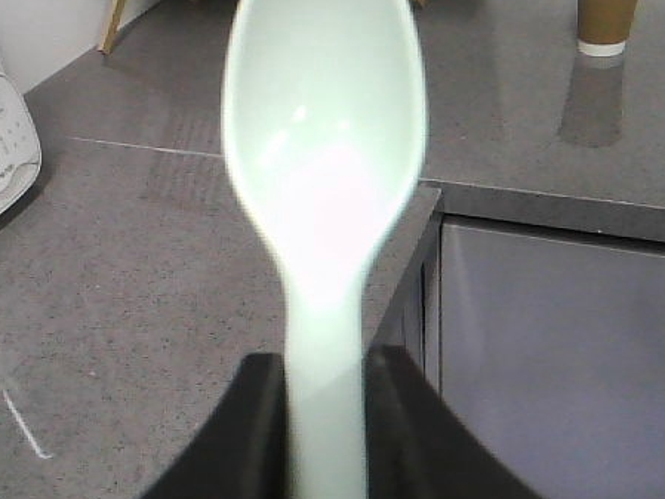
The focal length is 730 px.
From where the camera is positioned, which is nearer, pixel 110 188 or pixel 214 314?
pixel 214 314

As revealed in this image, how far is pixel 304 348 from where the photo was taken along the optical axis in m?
0.121

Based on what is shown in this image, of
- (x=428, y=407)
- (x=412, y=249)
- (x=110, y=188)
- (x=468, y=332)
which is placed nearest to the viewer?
(x=428, y=407)

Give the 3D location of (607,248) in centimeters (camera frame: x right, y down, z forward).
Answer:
(28.4, -0.2, 77.0)

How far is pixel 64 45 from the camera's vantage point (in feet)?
3.738

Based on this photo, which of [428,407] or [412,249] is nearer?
[428,407]

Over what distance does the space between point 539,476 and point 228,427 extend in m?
1.042

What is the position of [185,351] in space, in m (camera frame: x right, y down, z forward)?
(-0.124, 0.087, 0.626)

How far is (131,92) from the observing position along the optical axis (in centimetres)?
104.7

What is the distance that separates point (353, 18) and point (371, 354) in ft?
0.273

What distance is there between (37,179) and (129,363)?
0.361 m

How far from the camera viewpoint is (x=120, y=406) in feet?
1.921

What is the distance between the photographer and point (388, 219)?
0.147 metres

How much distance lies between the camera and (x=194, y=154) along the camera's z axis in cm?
88.9

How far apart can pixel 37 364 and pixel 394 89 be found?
0.559 meters

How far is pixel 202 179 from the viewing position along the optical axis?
84.3 centimetres

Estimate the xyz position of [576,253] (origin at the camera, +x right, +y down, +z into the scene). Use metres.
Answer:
(0.259, 0.005, 0.788)

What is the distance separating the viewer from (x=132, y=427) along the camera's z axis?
1.867ft

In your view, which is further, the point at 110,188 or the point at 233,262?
the point at 110,188

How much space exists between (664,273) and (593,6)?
379mm

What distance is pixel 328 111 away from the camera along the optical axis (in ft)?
0.547

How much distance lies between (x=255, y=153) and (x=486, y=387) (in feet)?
2.857

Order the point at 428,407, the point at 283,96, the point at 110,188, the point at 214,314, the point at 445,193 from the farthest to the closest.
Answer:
the point at 110,188
the point at 445,193
the point at 214,314
the point at 283,96
the point at 428,407
